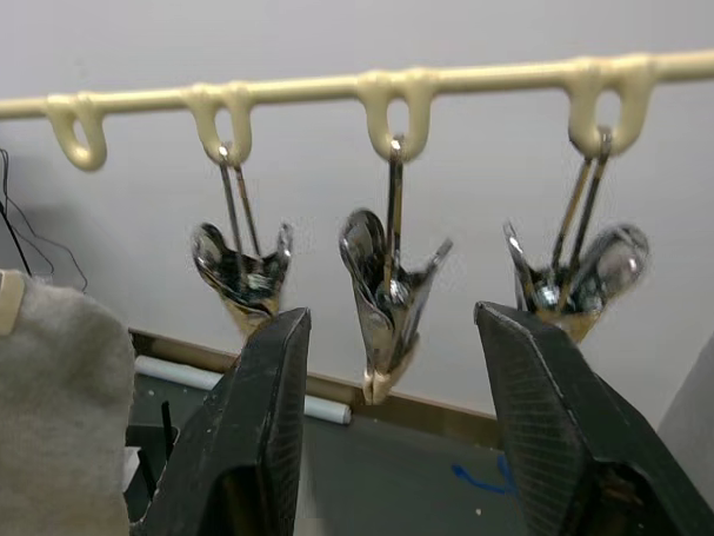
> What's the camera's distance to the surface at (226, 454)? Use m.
0.061 metres from the camera.
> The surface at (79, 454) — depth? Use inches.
Estimated at 8.1 inches.
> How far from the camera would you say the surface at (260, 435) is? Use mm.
Somewhere near 64 millimetres.
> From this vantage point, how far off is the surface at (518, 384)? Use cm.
Approximately 8.2 centimetres.
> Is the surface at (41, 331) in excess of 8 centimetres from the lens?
yes
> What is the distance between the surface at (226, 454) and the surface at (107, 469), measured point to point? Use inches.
It's about 7.6 inches.
